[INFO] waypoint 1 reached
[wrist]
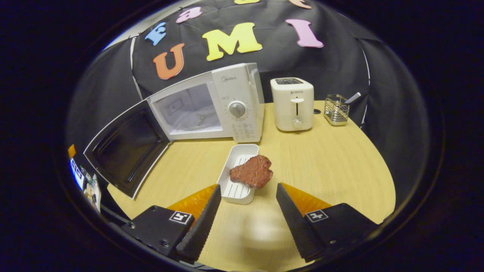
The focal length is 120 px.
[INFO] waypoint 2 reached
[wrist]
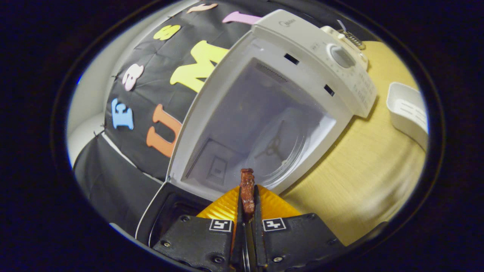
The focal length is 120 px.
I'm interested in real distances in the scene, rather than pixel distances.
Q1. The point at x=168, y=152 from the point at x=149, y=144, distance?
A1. 0.183 m

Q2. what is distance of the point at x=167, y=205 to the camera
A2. 0.124 m

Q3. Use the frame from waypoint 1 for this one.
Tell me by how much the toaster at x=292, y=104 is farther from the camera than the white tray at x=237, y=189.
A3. 0.075 m

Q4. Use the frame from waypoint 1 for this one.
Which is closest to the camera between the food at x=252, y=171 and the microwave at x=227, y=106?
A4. The food

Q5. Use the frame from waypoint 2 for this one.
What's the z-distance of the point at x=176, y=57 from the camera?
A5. 0.498 m

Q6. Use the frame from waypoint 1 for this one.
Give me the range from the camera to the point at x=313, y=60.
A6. 0.482 m

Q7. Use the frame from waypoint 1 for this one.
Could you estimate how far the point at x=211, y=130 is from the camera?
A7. 0.416 m

